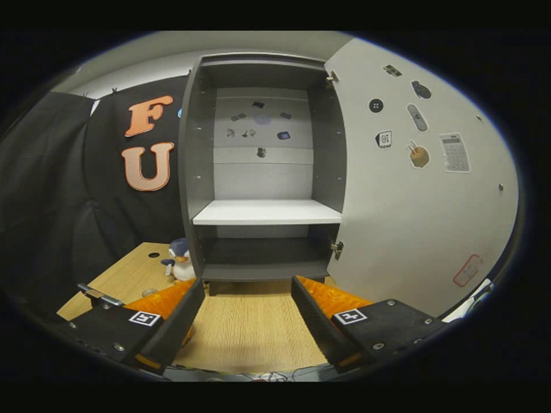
Along the camera's viewing axis, the point at <117, 310> is 2 inches out.
The point at <209, 273> is at a depth of 15 inches.
A string stretched from the point at <201, 109> to the point at <338, 311> would measure 19 inches.
The distance from the camera to the point at <201, 109> is 14 inches.
The depth at the point at <338, 311> is 3 inches.
Of the point at <305, 233> and the point at <184, 296>, the camera is farther from the point at <305, 233>.
The z-distance from the camera to the point at <119, 104> is 22 inches.
